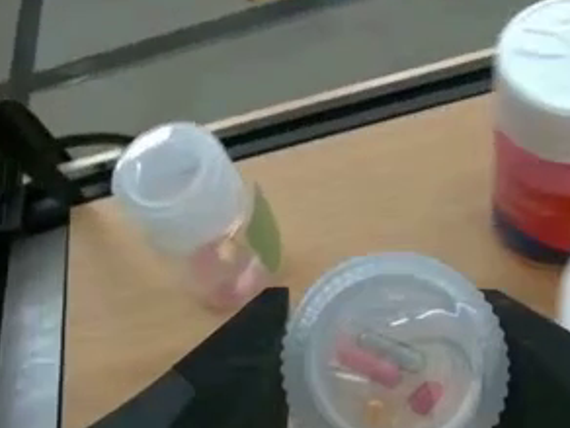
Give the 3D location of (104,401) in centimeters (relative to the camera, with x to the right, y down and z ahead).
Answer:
(-6.2, 6.5, 22.4)

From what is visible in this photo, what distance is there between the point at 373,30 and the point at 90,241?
1.230 m

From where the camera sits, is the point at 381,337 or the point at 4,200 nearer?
the point at 381,337

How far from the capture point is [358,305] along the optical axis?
0.303 feet

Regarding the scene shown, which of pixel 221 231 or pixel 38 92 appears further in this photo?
pixel 38 92

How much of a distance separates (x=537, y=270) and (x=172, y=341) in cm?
13.0

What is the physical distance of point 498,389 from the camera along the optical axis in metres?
0.085

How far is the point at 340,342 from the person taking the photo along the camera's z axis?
0.299 feet

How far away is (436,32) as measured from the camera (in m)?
1.341

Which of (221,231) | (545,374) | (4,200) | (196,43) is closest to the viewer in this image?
(545,374)

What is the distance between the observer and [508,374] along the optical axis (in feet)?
0.278

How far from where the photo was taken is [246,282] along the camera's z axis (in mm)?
205

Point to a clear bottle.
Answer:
(397, 372)

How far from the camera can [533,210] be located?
17.2 cm

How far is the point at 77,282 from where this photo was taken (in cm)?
25.2

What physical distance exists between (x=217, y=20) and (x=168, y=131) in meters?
1.424

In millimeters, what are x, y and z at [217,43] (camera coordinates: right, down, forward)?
(-153, -393, 1474)

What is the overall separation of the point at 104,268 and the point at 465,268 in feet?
0.450
